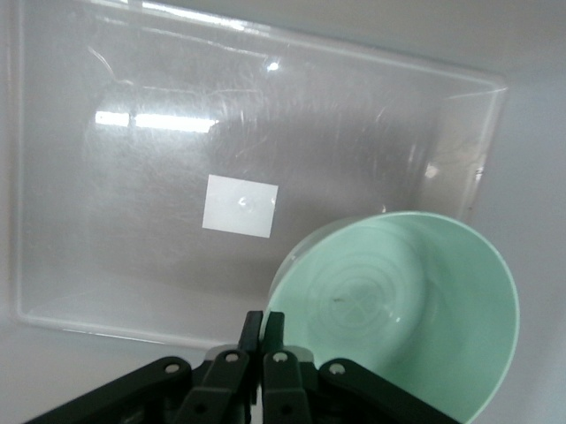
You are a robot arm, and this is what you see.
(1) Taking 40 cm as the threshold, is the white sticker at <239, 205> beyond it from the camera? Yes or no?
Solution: no
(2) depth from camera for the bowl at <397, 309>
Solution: 21.4 cm
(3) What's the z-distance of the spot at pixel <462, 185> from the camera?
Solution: 22.7 cm
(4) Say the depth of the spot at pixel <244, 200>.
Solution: 22.3 cm
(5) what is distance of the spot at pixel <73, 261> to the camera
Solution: 22.7 cm
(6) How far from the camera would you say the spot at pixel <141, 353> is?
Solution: 24.4 cm
